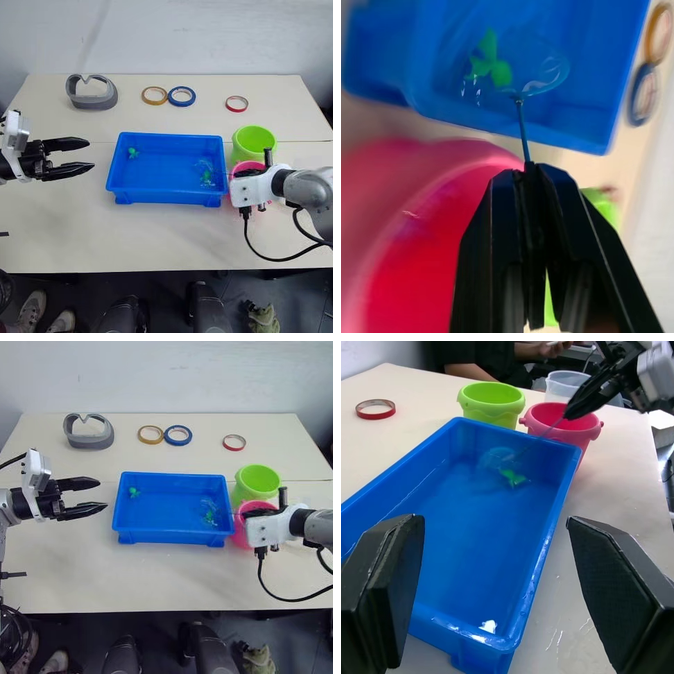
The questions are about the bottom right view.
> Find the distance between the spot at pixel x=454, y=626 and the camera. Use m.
0.171 m.
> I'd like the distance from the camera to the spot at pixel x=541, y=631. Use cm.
Roughly 24.6 cm.
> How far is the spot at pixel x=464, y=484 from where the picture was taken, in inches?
It's about 15.5 in away.
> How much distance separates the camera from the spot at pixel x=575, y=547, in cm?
Looks like 9.6 cm.
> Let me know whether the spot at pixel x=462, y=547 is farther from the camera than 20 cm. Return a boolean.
True
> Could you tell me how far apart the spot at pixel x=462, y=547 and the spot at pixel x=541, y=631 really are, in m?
~0.119 m
